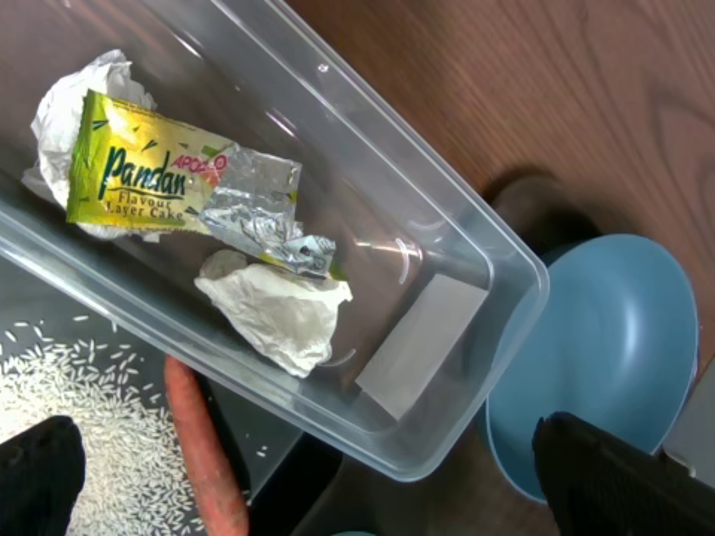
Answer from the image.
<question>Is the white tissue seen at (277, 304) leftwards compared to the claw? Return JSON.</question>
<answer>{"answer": true}</answer>
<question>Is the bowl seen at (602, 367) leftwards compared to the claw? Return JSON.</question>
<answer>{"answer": false}</answer>
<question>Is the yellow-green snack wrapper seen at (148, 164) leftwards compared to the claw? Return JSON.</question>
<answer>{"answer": true}</answer>
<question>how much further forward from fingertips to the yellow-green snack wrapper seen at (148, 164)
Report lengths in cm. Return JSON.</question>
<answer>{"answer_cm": 15.0}</answer>
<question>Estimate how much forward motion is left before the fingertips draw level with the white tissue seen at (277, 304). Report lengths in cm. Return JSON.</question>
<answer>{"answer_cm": 15.6}</answer>
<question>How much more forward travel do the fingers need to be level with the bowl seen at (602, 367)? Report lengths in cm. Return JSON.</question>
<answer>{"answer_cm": 25.7}</answer>
